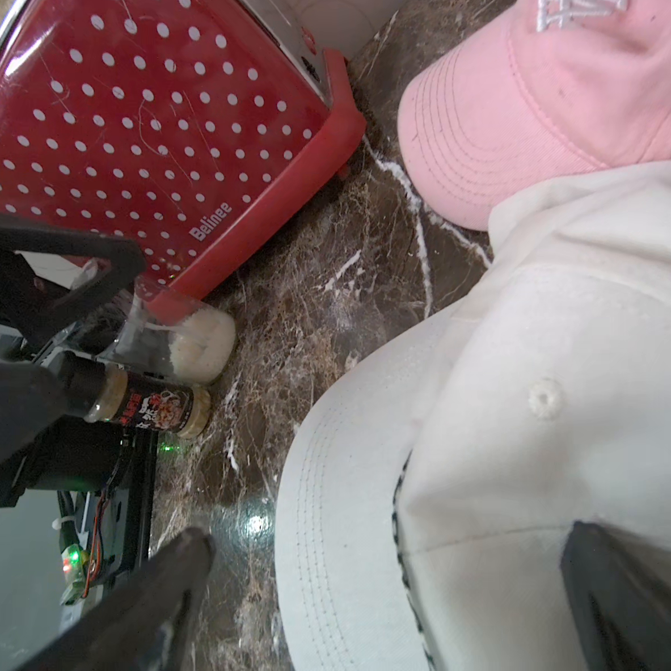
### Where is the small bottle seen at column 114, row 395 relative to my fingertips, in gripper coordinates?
19.6 centimeters left, 7.1 centimeters down, 15.6 centimeters forward.

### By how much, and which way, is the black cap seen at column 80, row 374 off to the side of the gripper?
20.9 centimeters left.

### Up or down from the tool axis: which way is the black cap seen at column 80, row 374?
Down.

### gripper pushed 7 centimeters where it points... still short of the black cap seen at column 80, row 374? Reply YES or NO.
YES.

